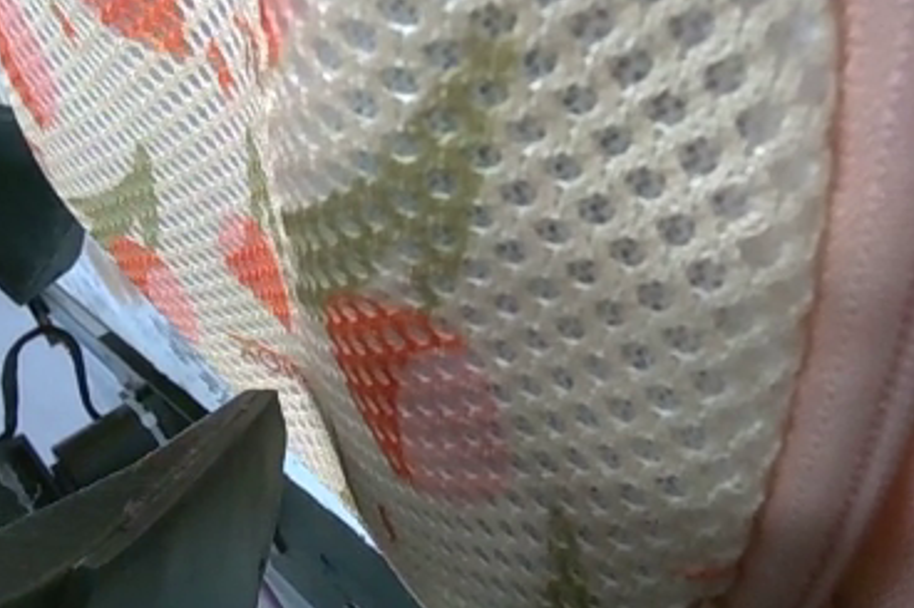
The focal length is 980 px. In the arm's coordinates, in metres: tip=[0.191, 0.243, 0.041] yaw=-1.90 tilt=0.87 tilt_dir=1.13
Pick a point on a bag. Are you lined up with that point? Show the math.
Bag: at (507, 50)
Spot straight below the gripper: (600, 322)
Error right in the picture ≈ 0.030 m (measured parallel to the ground, though from here the point appears left of the landing spot)
Error up in the picture ≈ 0.085 m
Picture right, in the arm's axes = (cos(yaw), sin(yaw)) = (cos(-1.90), sin(-1.90)) = (-0.323, -0.946)
Picture up, in the arm's axes = (-sin(yaw), cos(yaw)) = (0.946, -0.323)
Move = error right · picture right + error up · picture up = 0.030 · (-0.323, -0.946) + 0.085 · (0.946, -0.323) = (0.071, -0.056) m
Goal = tip + move = (0.191, 0.243) + (0.071, -0.056) = (0.262, 0.187) m
Distance to move = √(0.071² + (-0.056)²) = 0.090 m
Lined up (within 0.02 m)? 0.090 ≥ 0.02, so no
